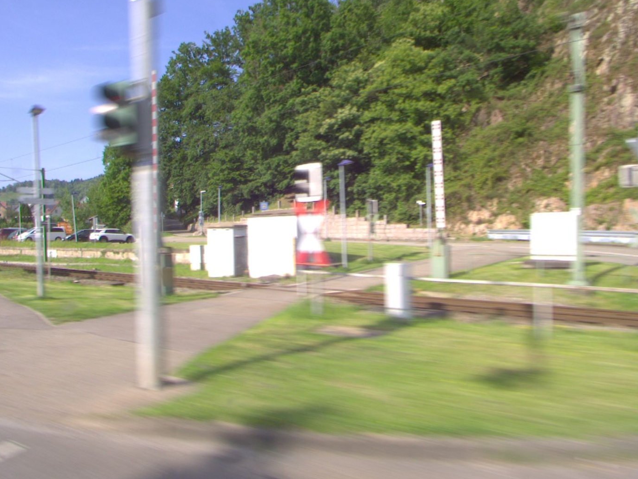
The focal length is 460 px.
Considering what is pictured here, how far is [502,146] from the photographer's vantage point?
127 ft

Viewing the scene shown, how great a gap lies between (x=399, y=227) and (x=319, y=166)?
36.2 ft

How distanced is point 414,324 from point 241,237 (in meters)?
15.6

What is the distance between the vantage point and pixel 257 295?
13838 millimetres

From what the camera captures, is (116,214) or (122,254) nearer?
(122,254)

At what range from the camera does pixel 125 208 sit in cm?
7071

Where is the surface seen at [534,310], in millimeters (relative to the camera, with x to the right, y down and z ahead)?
(5420, 1715, 11756)

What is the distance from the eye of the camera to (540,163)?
122ft

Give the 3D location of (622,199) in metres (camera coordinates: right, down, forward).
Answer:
(18.92, -2.41, 29.44)

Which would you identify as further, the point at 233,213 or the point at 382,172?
the point at 233,213

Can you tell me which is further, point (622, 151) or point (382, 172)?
point (382, 172)

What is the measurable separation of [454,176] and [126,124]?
125 feet

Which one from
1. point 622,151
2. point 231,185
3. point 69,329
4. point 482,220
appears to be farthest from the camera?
point 231,185

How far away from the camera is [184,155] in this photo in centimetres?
7769

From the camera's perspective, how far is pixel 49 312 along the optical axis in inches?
362

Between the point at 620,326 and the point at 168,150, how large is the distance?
77.6 meters

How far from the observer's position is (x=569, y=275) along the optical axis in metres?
14.9

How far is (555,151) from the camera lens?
37.2m

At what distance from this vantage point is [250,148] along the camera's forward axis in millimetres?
63716

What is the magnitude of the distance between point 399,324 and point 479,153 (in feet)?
116

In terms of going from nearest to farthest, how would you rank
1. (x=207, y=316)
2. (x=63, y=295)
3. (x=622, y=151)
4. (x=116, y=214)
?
(x=207, y=316) → (x=63, y=295) → (x=622, y=151) → (x=116, y=214)

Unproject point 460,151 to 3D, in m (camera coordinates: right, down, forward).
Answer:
(12.55, -7.55, 41.35)

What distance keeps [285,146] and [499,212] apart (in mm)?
24149
